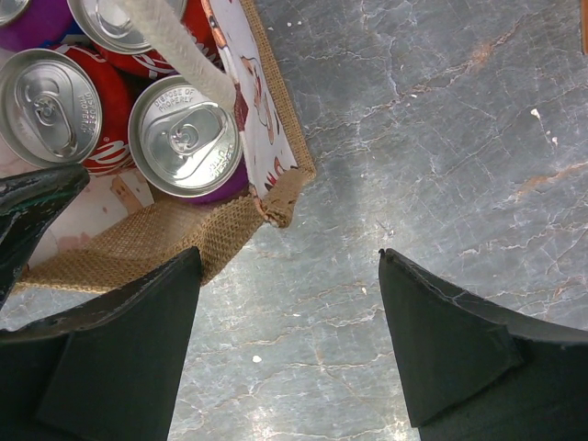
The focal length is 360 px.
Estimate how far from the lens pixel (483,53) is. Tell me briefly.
I'd say 9.6 inches.
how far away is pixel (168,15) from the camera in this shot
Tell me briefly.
It's roughly 3.0 inches from the lens.
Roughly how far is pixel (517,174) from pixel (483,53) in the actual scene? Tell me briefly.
Estimated: 3.5 inches.
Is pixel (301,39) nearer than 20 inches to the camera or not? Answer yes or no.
yes
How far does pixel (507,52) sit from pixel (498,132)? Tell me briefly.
About 2.1 inches.
